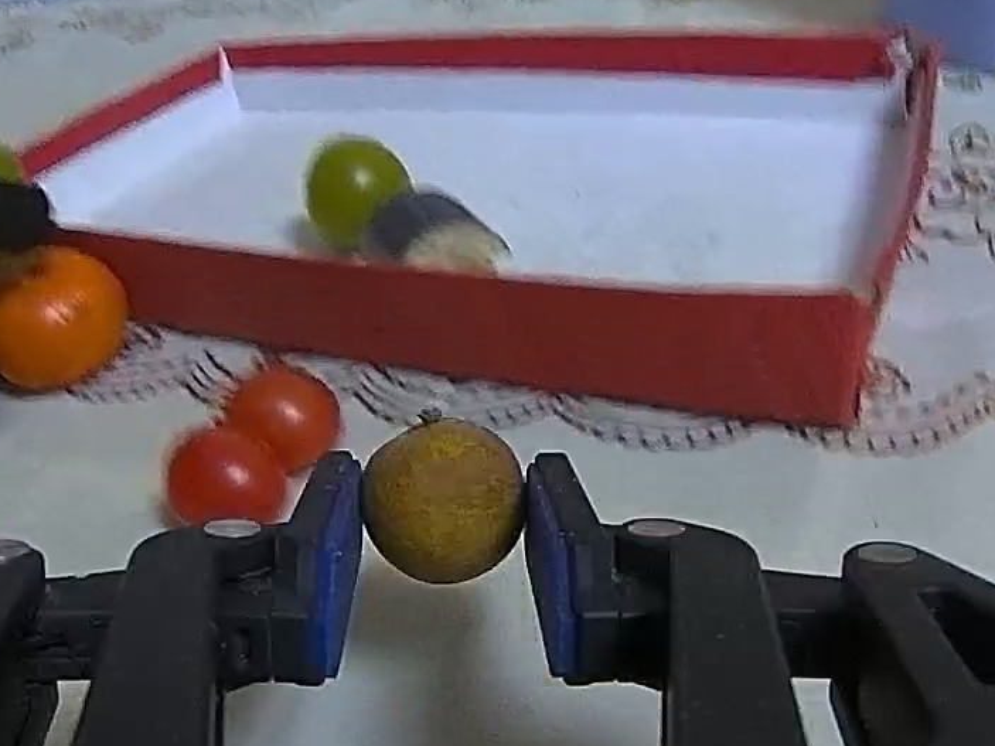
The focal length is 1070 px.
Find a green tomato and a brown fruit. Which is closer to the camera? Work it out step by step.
Green tomato: at (354, 173), depth ≈ 33.3 cm
Brown fruit: at (440, 498), depth ≈ 12.9 cm
Compare the depths: 12.9 < 33.3
Closer to the camera: brown fruit
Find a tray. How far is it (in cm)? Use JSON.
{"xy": [701, 211], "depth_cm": 33.5}
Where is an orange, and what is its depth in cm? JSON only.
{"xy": [55, 313], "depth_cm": 28.7}
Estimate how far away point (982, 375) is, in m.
0.233
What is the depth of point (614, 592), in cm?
9.6
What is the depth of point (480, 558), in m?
0.129
